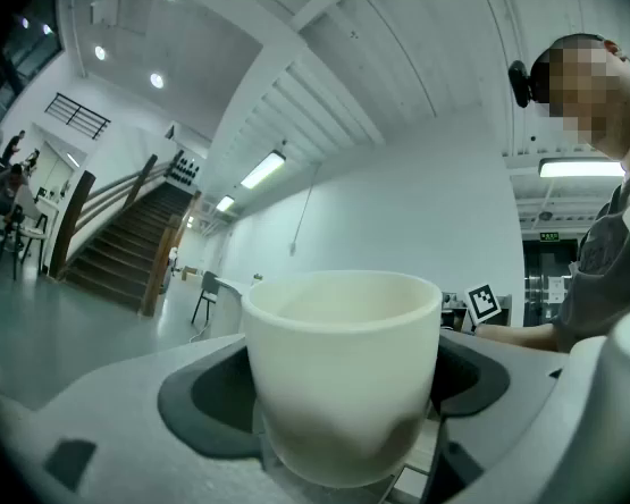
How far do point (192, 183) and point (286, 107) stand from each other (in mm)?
7475

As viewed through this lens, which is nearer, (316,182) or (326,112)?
(326,112)

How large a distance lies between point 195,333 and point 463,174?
313.4 centimetres

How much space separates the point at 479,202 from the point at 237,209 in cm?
542.2

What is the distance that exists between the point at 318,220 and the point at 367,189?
2.045 feet

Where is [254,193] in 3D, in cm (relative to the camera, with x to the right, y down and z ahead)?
(-140.4, -133.5, 377.8)

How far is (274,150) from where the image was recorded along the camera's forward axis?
1.829 metres

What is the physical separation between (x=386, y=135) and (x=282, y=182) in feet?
6.834

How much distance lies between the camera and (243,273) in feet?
9.891

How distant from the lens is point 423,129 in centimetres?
114.7

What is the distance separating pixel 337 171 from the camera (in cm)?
188.3

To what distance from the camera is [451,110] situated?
0.960 m

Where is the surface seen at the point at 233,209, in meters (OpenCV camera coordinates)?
(-2.507, -1.277, 4.966)

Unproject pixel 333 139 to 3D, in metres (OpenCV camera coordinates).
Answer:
(0.193, -1.369, 1.831)

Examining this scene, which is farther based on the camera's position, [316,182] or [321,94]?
[316,182]

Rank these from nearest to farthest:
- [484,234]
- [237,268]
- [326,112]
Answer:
[484,234] → [326,112] → [237,268]

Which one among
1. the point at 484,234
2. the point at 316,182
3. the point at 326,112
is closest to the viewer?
the point at 484,234

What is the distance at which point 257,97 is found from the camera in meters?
1.256

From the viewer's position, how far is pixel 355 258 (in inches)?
51.33

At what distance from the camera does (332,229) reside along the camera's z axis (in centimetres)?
162.1

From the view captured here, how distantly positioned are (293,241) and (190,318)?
6.763 feet

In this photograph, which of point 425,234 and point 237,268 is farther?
point 237,268

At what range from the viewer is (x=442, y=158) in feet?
3.174
